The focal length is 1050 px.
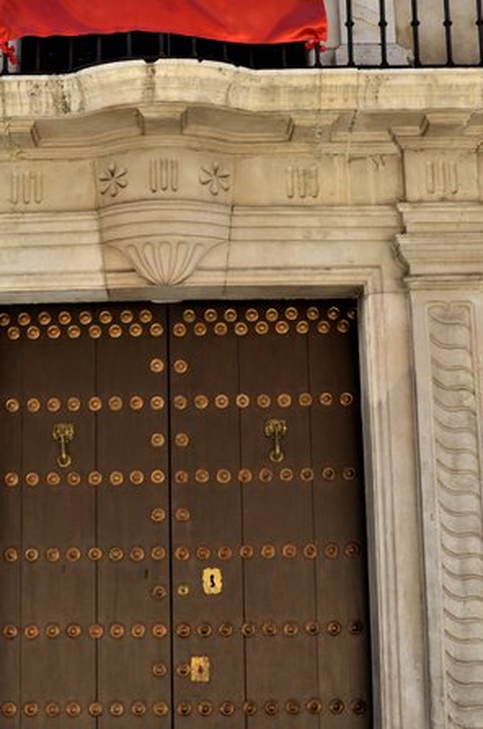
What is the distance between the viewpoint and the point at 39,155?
16.7 feet

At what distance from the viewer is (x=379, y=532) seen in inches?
194

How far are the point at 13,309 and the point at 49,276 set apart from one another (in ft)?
1.36

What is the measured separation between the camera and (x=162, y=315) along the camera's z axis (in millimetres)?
5372

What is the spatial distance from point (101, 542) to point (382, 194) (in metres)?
2.19

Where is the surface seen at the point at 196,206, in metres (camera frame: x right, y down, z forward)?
(-0.21, -0.75, 4.97)

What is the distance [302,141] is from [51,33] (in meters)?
1.30

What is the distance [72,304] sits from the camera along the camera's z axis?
17.5 feet

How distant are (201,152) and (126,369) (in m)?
1.15

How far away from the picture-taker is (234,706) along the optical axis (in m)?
5.01

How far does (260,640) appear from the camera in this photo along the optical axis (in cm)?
508

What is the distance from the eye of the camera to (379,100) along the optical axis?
4.83 m

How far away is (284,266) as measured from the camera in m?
5.10

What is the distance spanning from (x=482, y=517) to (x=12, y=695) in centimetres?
240

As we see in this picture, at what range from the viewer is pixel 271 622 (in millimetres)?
5100

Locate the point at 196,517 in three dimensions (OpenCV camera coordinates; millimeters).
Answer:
(-224, 763, 5182)

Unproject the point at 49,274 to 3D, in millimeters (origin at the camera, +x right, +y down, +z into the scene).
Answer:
(-930, -435, 5036)

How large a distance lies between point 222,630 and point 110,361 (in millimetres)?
1459
